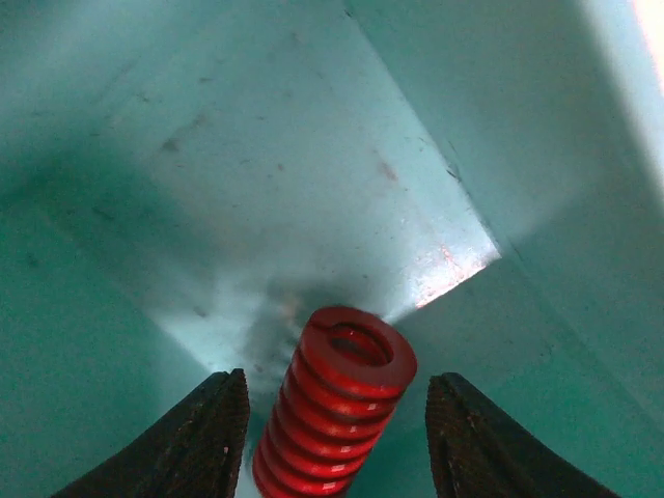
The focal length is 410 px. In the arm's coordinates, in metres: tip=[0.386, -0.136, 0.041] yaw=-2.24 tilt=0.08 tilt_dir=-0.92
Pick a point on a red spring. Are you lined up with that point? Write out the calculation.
Red spring: at (367, 348)
Going straight down, the gripper lands at: (341, 390)
Error right in the picture ≈ 0.008 m
Error up in the picture ≈ 0.000 m
Picture right, in the arm's axes = (cos(yaw), sin(yaw)) = (cos(-2.24), sin(-2.24)) = (-0.620, -0.784)
Picture up, in the arm's axes = (-sin(yaw), cos(yaw)) = (0.784, -0.620)
Move = error right × picture right + error up × picture up = 0.008 × (-0.620, -0.784) + 0.000 × (0.784, -0.620) = (-0.005, -0.006) m
Target = tip + move = (0.386, -0.136) + (-0.005, -0.006) = (0.381, -0.142) m
Length of the move = √((-0.005)² + (-0.006)²) = 0.008 m
Lined up (within 0.02 m)? 0.008 < 0.02, so yes
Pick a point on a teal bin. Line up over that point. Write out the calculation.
Teal bin: at (226, 168)
Going straight down, the gripper lands at: (341, 390)
Error right in the picture ≈ -0.027 m
Error up in the picture ≈ 0.050 m
Picture right, in the arm's axes = (cos(yaw), sin(yaw)) = (cos(-2.24), sin(-2.24)) = (-0.620, -0.784)
Picture up, in the arm's axes = (-sin(yaw), cos(yaw)) = (0.784, -0.620)
Move = error right × picture right + error up × picture up = -0.027 × (-0.620, -0.784) + 0.050 × (0.784, -0.620) = (0.056, -0.010) m
Target = tip + move = (0.386, -0.136) + (0.056, -0.010) = (0.442, -0.146) m
Length of the move = √(0.056² + (-0.010)²) = 0.057 m
Lined up before the move (within 0.02 m)? 0.057 ≥ 0.02, so no
